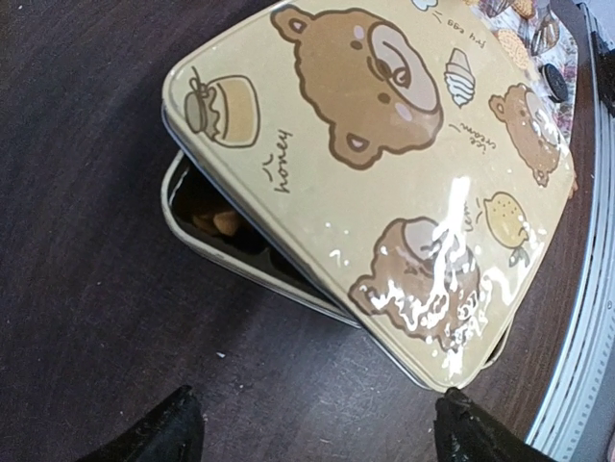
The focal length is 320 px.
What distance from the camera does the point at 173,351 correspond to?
15.6 centimetres

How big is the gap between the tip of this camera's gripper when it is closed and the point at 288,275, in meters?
0.051

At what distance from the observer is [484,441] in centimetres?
6.1

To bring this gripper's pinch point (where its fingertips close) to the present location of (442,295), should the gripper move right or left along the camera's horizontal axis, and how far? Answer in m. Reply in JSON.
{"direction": "right", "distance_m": 0.052}

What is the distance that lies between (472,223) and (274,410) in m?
0.146

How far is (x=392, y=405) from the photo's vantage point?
189 millimetres

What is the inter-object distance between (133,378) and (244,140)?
140mm

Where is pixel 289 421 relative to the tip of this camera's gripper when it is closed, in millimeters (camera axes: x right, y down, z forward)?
(-17, 53, 77)

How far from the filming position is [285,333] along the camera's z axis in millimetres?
174

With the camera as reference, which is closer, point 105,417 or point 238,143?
point 238,143

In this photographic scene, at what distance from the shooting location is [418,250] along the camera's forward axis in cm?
12.7

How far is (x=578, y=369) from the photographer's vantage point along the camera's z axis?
252 mm

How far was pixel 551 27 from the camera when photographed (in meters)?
0.241

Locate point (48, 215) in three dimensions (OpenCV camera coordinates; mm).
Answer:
(-153, -15, 141)

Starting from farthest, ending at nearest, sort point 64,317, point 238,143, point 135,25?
point 135,25
point 64,317
point 238,143

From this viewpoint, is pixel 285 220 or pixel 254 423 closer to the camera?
pixel 285 220

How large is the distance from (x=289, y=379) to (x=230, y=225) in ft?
0.324

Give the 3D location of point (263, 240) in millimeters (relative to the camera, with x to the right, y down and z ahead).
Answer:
(-20, 0, 124)

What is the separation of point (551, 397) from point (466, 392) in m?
0.131

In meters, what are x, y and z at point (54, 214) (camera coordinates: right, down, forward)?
(-0.149, -0.015, 0.142)

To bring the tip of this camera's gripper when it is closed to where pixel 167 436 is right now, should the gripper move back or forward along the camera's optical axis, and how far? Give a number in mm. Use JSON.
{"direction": "back", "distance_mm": 24}

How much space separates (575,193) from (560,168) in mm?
161

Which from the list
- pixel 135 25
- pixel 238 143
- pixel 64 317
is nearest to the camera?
pixel 238 143

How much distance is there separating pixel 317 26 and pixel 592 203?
360mm

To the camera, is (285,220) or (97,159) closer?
(285,220)

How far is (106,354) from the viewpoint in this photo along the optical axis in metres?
0.145

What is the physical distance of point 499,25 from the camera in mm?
253
